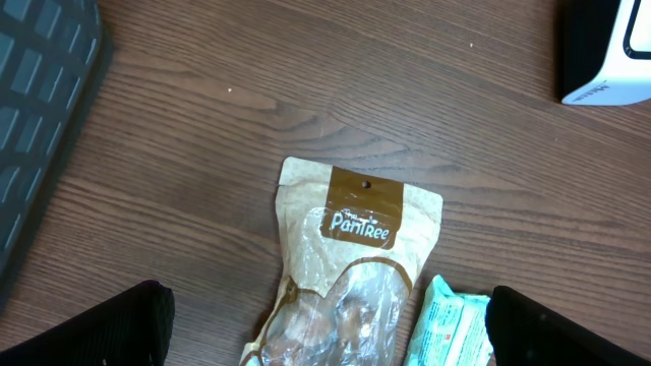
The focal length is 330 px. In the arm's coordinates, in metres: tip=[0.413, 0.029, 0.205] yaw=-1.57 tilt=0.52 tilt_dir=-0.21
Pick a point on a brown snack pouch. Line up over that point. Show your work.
Brown snack pouch: at (350, 265)
Spot straight below the gripper: (298, 234)
Error right in the picture ≈ 0.044 m
Error up in the picture ≈ -0.026 m
Picture right, in the arm's axes = (cos(yaw), sin(yaw)) = (cos(-1.57), sin(-1.57)) = (0.001, -1.000)
Picture up, in the arm's axes = (-sin(yaw), cos(yaw)) = (1.000, 0.001)
Move = error right · picture right + error up · picture up = 0.044 · (0.001, -1.000) + (-0.026) · (1.000, 0.001) = (-0.026, -0.044) m
Target = tip + move = (0.413, 0.029) + (-0.026, -0.044) = (0.387, -0.015) m
Length of the move = √((-0.026)² + (-0.044)²) = 0.051 m
Lined up to begin with (within 0.02 m)? 0.051 ≥ 0.02, so no
